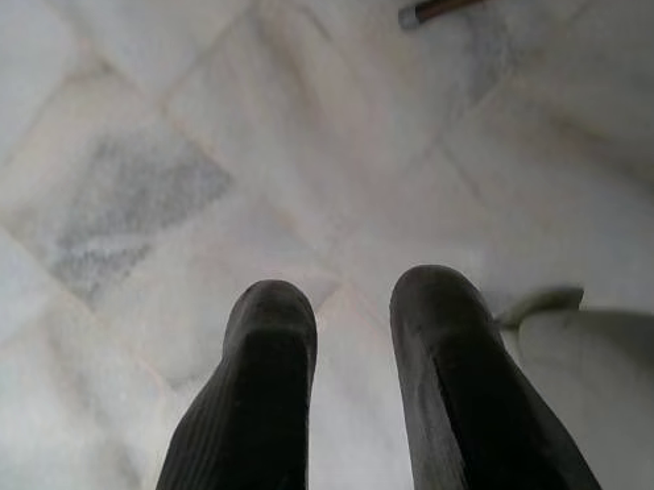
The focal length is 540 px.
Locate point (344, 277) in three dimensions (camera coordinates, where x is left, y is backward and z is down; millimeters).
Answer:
(-21, -644, 39)

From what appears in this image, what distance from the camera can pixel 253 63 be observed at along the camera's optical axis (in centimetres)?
64.3

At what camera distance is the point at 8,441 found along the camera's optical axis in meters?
0.684

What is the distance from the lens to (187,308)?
65.7 cm

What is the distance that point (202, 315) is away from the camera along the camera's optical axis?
0.655 meters

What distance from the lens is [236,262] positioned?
64.8 cm

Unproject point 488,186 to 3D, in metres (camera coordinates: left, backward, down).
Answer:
(-0.186, -0.626, -0.068)

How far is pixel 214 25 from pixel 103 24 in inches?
5.48

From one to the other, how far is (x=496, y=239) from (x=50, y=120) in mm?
562

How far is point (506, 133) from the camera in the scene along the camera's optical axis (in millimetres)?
620

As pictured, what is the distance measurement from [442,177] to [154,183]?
0.344 metres

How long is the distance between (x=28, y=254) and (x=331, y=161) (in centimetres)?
40.3

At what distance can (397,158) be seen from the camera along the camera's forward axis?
627 millimetres

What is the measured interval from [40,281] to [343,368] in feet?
1.315

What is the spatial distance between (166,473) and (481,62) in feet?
2.050

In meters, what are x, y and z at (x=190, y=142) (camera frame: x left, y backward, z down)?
(0.165, -0.649, -0.123)

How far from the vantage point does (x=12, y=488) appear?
0.685m

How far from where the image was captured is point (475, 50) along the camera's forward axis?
613 millimetres
